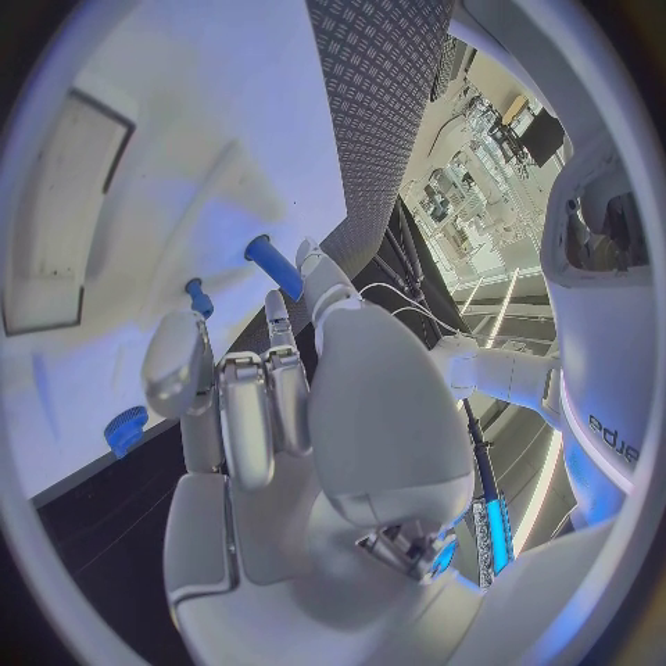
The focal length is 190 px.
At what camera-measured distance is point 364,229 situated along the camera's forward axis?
299mm

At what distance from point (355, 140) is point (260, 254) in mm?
104

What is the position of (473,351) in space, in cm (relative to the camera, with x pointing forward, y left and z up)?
(35.4, -34.2, -3.7)

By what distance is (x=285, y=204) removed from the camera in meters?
0.12

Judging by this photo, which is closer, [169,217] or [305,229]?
[169,217]

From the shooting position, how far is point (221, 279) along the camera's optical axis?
0.12m

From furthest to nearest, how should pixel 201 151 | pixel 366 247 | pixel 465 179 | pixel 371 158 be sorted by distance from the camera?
pixel 465 179
pixel 366 247
pixel 371 158
pixel 201 151

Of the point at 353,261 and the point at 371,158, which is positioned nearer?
the point at 371,158

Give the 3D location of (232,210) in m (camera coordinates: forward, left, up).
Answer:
(0.089, 0.053, 0.055)

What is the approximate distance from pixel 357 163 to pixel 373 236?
0.821 ft

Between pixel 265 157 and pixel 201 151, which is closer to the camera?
pixel 201 151

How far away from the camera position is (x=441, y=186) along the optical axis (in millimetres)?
2568

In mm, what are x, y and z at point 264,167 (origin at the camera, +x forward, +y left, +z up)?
(84, 34, 72)

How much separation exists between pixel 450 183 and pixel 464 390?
3.50 m

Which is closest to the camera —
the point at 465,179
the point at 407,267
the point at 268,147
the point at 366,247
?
the point at 268,147

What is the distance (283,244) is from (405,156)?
169 mm

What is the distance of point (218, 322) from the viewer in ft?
0.55

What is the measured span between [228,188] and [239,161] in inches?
0.49

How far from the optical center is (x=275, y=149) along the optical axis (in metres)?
0.08

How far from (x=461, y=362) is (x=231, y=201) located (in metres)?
0.47

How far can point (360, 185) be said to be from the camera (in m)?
0.17

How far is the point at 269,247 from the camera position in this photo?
12.2 cm

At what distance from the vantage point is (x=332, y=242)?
249mm
